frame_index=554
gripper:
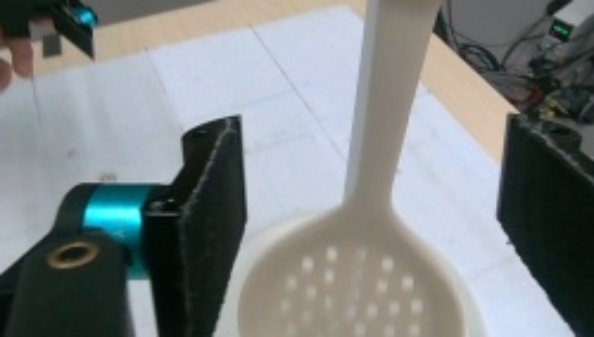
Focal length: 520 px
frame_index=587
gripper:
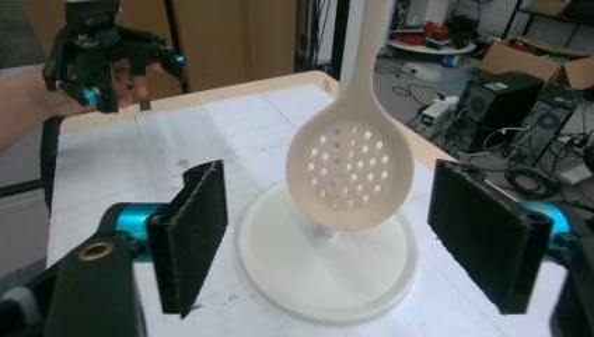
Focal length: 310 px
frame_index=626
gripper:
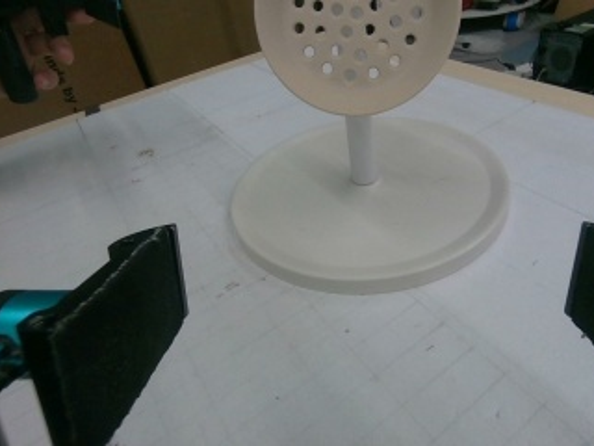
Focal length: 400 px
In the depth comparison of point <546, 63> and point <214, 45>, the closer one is point <546, 63>.
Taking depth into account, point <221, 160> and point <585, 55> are 59 inches apart.
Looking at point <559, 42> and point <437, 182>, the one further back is point <559, 42>.
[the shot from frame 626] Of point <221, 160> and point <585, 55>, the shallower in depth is point <221, 160>.
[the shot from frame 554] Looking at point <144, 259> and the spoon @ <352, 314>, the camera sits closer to point <144, 259>.
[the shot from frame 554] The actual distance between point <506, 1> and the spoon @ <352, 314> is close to 77 inches.
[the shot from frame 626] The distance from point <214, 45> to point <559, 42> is 56 inches.
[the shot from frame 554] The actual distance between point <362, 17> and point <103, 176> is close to 15 inches.
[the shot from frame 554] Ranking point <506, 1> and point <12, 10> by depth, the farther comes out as point <506, 1>.
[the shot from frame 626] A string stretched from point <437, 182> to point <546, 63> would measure 60 inches.
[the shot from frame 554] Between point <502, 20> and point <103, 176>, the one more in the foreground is point <103, 176>.
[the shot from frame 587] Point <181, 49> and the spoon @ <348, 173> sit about 72 inches from each other.
